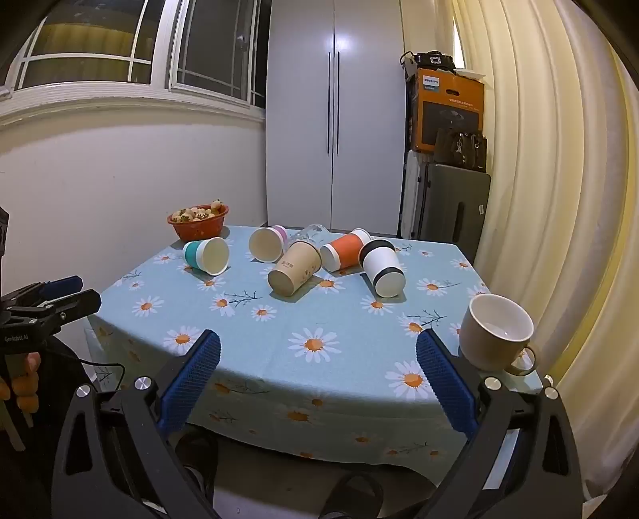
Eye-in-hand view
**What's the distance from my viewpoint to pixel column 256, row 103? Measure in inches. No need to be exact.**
57 in.

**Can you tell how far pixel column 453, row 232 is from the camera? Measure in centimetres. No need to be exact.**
117 cm.

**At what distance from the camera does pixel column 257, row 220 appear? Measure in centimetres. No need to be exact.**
183 cm.

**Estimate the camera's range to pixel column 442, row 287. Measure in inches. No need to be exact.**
17 in.

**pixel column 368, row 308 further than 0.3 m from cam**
Yes.

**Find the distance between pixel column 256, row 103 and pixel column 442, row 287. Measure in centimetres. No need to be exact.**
172 cm.

